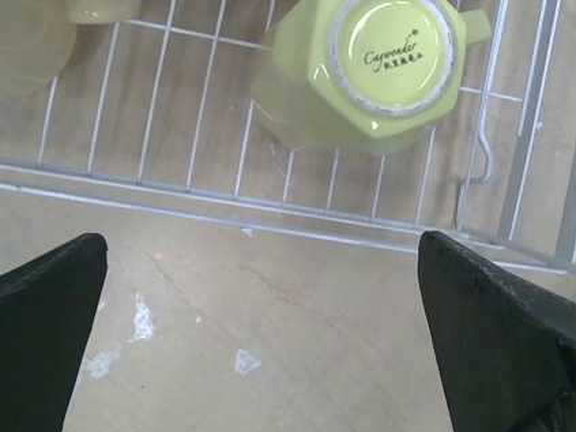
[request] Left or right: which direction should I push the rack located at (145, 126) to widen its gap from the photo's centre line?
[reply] left
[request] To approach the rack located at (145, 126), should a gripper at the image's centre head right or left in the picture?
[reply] left
